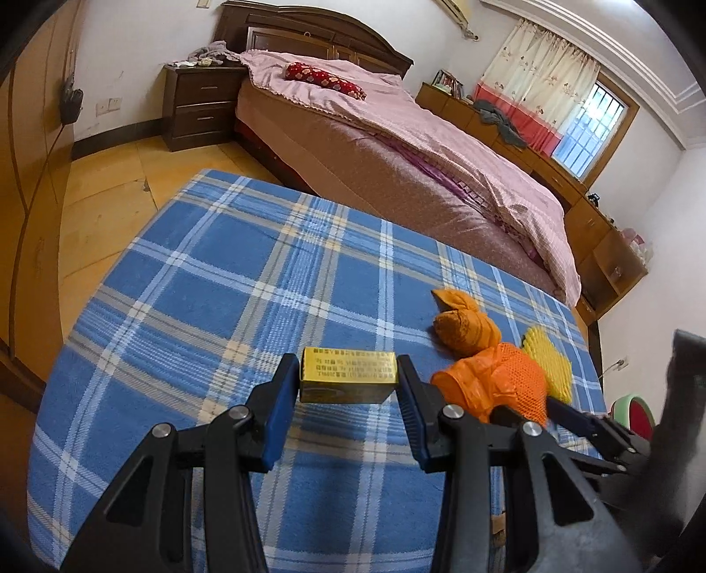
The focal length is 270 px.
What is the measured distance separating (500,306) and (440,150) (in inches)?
29.72

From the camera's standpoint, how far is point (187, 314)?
13.8cm

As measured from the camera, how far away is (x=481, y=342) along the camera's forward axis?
0.608 feet

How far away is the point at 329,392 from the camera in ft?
0.36

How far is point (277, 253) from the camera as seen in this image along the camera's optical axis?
194mm

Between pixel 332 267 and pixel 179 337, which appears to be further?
pixel 332 267

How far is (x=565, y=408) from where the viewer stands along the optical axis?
0.506ft

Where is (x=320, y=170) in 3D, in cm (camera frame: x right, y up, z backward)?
(-11.8, 48.8, -101.4)

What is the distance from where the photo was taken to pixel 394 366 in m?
0.11

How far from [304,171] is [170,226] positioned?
1016mm

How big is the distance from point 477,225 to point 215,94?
146.2 centimetres

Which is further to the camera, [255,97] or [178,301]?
[255,97]

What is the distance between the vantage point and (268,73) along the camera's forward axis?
106.8 cm

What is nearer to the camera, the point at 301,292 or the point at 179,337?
the point at 179,337

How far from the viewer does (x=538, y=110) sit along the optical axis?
2025 mm

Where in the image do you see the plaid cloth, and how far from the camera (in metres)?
(212, 273), 0.161 metres

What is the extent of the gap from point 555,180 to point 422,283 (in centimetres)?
306.2

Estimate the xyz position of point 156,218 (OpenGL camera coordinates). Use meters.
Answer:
(-0.154, 0.058, -0.171)

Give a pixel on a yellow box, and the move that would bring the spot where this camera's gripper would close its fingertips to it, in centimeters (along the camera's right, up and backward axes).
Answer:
(348, 375), offset (0.0, 0.2, 2.6)
